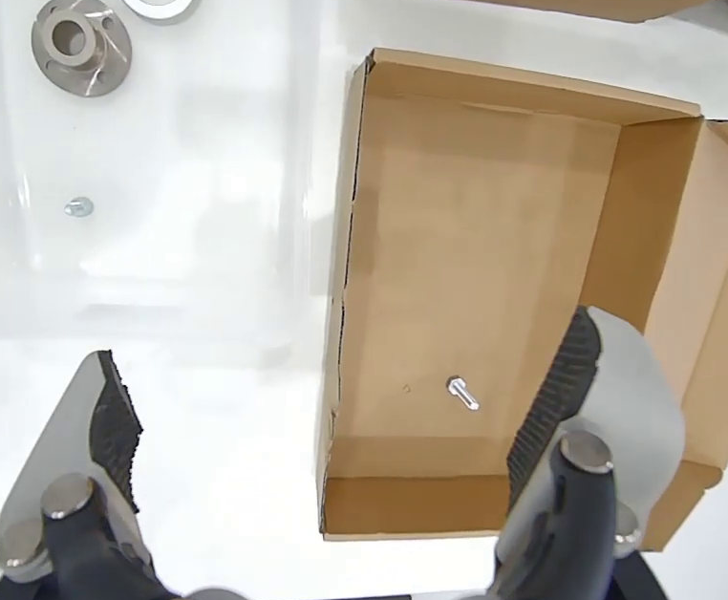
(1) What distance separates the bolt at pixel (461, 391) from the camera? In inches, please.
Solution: 15 in from the camera.
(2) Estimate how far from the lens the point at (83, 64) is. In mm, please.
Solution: It's roughly 266 mm from the lens.
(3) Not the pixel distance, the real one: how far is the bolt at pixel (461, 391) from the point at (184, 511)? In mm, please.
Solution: ~255 mm
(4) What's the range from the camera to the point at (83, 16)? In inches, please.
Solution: I'd estimate 10 in.
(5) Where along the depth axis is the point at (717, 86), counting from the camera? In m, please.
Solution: The point at (717, 86) sits about 0.35 m away.
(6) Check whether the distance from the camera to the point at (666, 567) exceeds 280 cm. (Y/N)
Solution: N.
